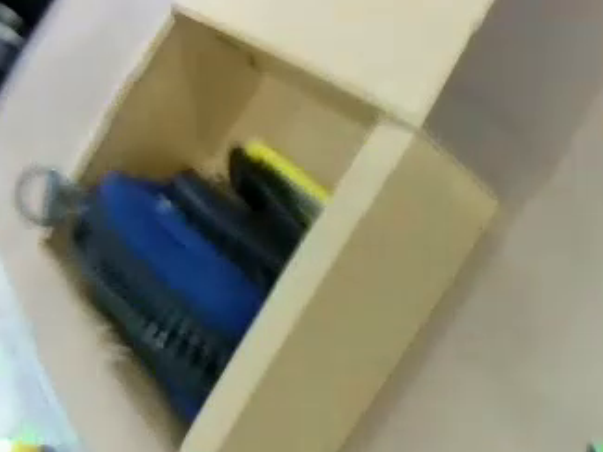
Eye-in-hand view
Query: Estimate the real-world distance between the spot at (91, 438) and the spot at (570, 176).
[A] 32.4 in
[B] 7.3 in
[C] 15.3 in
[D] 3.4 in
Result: [C] 15.3 in
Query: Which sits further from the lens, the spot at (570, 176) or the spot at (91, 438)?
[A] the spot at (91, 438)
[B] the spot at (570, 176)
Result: [A] the spot at (91, 438)
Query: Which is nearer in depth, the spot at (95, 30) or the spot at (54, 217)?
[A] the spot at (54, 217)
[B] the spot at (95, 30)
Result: [A] the spot at (54, 217)
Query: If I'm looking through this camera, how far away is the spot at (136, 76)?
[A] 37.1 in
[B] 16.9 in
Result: [B] 16.9 in
